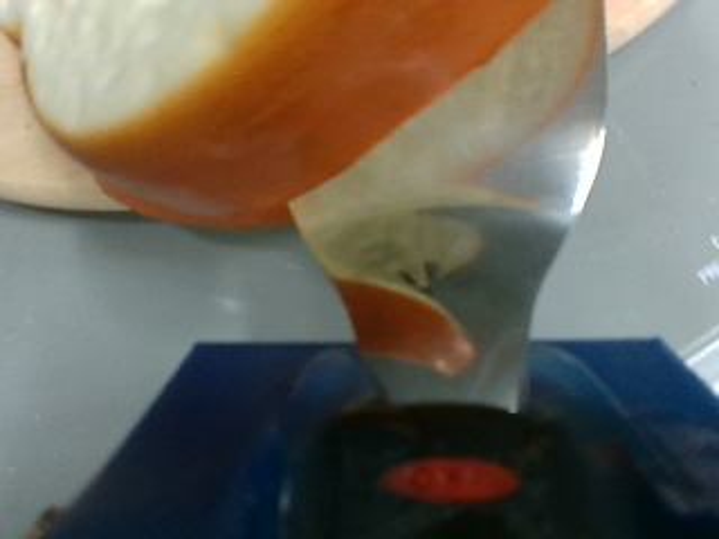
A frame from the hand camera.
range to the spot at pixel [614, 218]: 14.5 centimetres
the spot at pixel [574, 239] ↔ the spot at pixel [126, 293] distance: 9.2 centimetres
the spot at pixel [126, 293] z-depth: 13.8 centimetres
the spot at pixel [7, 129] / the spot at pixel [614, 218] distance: 12.3 centimetres
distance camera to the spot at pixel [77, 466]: 12.4 centimetres
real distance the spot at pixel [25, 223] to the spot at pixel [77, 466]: 5.2 centimetres
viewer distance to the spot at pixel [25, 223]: 14.4 centimetres
